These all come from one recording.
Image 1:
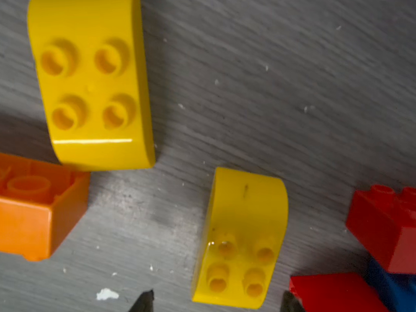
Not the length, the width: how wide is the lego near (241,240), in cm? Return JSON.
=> {"estimate_cm": 3}
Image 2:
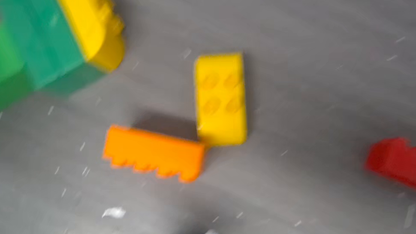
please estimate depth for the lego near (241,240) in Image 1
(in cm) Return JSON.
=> {"estimate_cm": 11}
